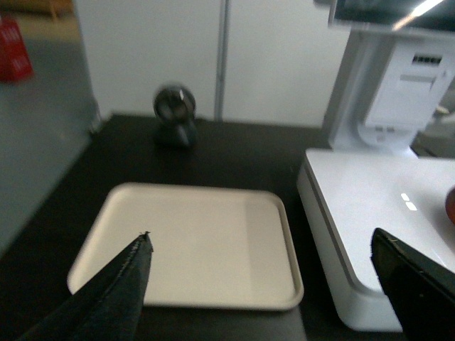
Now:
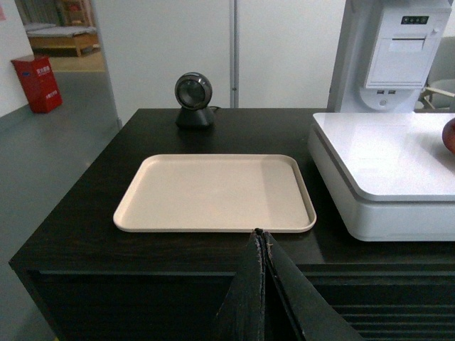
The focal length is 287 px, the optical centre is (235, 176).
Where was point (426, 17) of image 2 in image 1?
[439, 59]
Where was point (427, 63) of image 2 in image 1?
[433, 106]
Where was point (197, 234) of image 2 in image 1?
[166, 305]
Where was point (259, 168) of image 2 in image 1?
[243, 210]
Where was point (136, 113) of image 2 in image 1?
[110, 120]
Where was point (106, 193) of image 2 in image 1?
[63, 237]
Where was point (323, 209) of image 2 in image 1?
[310, 275]
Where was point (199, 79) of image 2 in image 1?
[180, 91]
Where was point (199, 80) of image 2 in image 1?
[180, 93]
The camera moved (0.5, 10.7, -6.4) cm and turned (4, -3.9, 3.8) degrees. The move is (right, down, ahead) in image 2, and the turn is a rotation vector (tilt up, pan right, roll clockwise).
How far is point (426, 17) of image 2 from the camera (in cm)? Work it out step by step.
In image 1: (439, 59)
Lens distortion: small
Corrected for the turn = (439, 59) rotated by (-4, 3.9, -3.8) degrees = (456, 62)
Parallax in y = 62 - 17 = 45 px
Pixels from centre = 62 - 176 = -114 px
Depth = (focal length × move down - pixels from centre × move ahead) / parallax = (287 × 10.7 - (-114) × (-6.4)) / 45 = (3070.9 - 729.6) / 45 = 2341.3 / 45 = 52.0 cm
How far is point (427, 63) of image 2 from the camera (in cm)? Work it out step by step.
In image 1: (433, 106)
Lens distortion: small
Corrected for the turn = (433, 106) rotated by (-4, 3.9, -3.8) degrees = (455, 110)
Parallax in y = 110 - 63 = 47 px
Pixels from centre = 110 - 176 = -66 px
Depth = (focal length × move down - pixels from centre × move ahead) / parallax = (287 × 10.7 - (-66) × (-6.4)) / 47 = (3070.9 - 422.4) / 47 = 2648.5 / 47 = 56.4 cm
